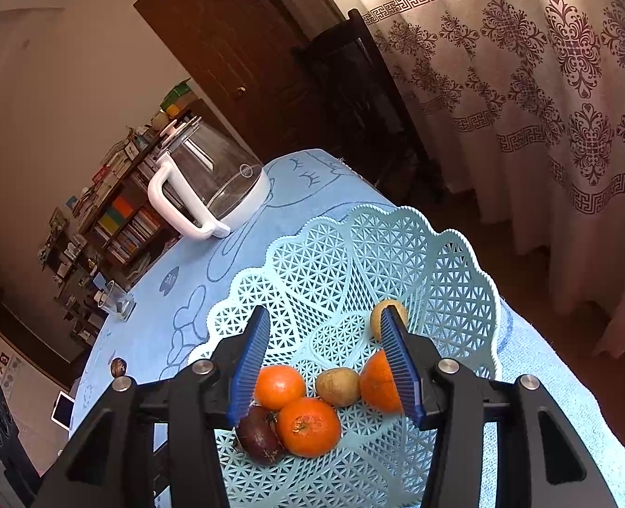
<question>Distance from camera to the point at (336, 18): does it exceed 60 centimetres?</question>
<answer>yes</answer>
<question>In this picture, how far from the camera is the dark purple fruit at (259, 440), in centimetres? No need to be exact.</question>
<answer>13 centimetres</answer>
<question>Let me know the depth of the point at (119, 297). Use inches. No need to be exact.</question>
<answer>20 inches</answer>
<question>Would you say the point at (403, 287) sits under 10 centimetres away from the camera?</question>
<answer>no</answer>
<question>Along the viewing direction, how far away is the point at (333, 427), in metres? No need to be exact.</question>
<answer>0.14 metres</answer>
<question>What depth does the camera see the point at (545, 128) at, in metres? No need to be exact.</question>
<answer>0.35 metres</answer>
